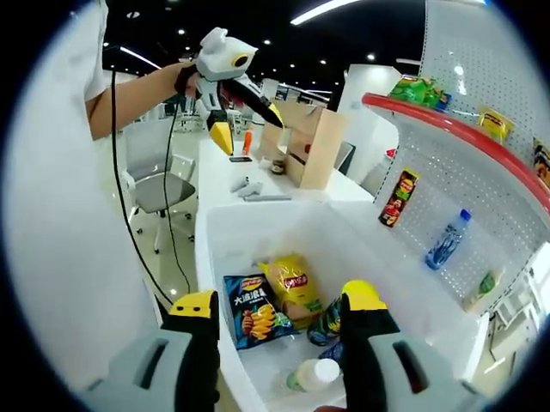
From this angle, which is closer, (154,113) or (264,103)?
(264,103)

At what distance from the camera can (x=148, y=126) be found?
41.53 inches

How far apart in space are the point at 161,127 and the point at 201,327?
1647 mm

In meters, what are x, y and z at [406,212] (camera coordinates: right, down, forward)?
(0.461, 0.024, 0.574)

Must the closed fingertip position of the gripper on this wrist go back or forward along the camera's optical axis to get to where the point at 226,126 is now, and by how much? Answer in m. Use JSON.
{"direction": "forward", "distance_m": 0.091}

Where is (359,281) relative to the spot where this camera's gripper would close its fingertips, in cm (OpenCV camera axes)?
(11.7, 7.3, 14.2)

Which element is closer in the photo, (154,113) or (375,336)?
(375,336)

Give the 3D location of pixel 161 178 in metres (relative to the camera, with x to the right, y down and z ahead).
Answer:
(-1.048, -0.241, 1.283)

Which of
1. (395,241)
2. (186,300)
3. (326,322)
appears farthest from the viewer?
(395,241)

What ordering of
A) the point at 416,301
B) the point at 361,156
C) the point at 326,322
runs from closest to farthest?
the point at 416,301 < the point at 326,322 < the point at 361,156

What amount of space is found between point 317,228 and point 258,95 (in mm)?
327

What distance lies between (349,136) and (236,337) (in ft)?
11.137

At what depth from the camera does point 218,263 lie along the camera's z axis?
404mm

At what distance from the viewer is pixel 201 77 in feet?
0.662

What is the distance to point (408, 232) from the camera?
1.823ft

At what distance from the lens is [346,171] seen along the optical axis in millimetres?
3052

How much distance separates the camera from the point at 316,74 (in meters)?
3.969

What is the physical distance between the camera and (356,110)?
279.7 centimetres

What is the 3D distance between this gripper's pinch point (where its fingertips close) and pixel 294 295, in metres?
0.288

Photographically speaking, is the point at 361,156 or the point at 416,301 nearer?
the point at 416,301

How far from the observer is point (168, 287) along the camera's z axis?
97.2 cm

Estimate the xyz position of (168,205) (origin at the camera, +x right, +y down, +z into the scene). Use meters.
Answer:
(-0.797, -0.004, 1.079)

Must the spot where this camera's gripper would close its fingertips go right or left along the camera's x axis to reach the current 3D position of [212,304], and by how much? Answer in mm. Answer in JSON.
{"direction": "left", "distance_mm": 49}

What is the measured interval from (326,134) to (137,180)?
4.738 feet

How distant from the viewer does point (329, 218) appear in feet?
1.381

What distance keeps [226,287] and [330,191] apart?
35.14 inches

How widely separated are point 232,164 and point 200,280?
1.036 metres
